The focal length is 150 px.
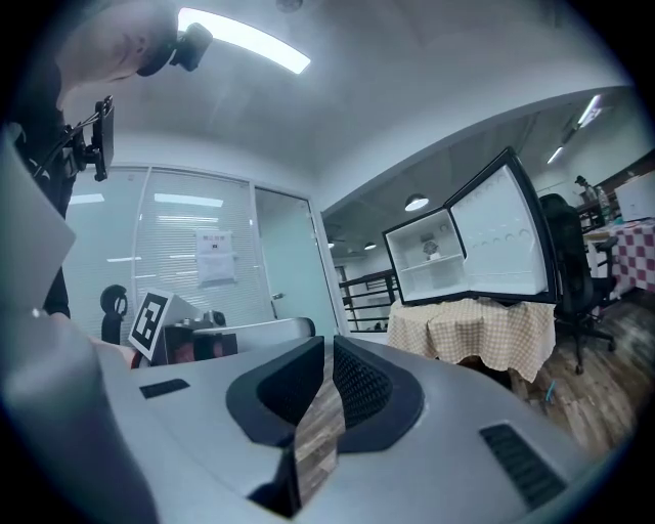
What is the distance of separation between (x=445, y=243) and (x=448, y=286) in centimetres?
26.4

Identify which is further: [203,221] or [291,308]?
[291,308]

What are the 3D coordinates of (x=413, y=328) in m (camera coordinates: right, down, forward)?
(0.401, 0.306, 0.638)

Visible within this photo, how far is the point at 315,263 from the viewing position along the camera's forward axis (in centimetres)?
215.2

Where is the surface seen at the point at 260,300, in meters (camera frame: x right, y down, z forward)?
(-0.645, 0.371, 1.417)

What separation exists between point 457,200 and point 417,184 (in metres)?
3.419

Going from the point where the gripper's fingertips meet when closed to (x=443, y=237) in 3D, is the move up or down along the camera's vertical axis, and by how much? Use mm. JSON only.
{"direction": "up", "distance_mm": 203}

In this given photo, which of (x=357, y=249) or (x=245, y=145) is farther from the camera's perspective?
(x=357, y=249)

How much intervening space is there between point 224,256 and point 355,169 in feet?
6.483

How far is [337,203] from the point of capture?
2270 millimetres

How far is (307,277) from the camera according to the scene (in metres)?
1.996

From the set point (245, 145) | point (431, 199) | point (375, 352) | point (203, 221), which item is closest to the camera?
point (375, 352)

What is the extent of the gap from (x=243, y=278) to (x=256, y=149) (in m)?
1.817

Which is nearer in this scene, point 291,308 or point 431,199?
point 291,308

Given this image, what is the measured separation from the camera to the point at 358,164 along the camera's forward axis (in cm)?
196.7

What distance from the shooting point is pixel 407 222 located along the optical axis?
0.807 meters

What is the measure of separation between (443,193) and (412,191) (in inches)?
32.42

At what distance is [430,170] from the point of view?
8.850 ft

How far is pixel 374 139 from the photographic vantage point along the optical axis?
1.792m

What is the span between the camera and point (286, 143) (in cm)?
226.0

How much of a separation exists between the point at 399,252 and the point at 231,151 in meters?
2.222

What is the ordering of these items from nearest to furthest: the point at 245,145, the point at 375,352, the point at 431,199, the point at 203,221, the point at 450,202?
the point at 375,352
the point at 450,202
the point at 203,221
the point at 245,145
the point at 431,199

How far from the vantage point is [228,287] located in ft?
4.066

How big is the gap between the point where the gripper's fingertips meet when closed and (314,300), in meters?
1.937

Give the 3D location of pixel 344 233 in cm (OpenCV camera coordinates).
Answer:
(48.6, -80.5, 439.1)

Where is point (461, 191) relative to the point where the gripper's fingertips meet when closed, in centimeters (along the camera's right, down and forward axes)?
(55.2, -34.0, 38.3)

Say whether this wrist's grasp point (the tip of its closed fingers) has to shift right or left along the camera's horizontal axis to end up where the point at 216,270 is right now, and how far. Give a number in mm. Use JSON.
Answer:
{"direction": "left", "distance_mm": 961}
